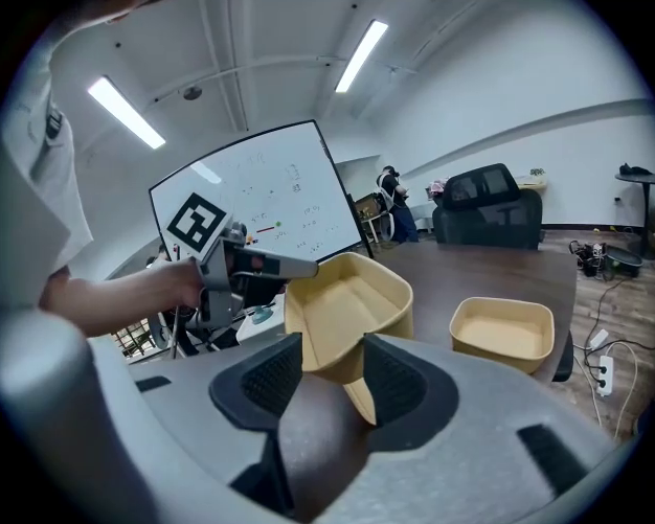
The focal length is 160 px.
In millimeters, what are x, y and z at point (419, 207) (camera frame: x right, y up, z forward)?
(1707, 1008, 2600)

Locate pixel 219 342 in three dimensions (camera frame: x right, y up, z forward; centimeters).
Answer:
(-45.0, -33.8, 54.7)

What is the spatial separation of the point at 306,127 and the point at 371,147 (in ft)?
10.314

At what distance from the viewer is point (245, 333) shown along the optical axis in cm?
42.6

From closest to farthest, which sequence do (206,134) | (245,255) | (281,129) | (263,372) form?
(263,372)
(245,255)
(281,129)
(206,134)

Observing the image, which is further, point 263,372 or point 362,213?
point 362,213

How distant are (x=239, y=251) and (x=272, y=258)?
40 mm

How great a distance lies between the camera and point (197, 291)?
0.166 m

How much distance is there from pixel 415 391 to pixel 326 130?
4061 millimetres

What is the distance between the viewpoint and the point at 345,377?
0.117m

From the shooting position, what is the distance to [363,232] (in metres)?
1.008

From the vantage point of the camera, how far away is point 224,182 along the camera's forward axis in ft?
2.553

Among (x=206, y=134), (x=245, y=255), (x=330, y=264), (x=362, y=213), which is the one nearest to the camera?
(x=245, y=255)

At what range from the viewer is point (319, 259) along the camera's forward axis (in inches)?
38.09

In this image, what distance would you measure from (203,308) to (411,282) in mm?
523

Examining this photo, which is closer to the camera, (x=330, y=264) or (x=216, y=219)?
(x=216, y=219)

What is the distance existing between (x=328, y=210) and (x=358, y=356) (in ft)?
2.996

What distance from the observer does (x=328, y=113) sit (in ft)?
8.528

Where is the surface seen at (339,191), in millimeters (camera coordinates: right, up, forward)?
(75, 440, 937)

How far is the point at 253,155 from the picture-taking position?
0.793 metres

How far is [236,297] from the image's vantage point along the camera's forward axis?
0.179 meters

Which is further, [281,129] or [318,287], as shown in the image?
[281,129]

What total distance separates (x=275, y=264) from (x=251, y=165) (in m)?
0.931
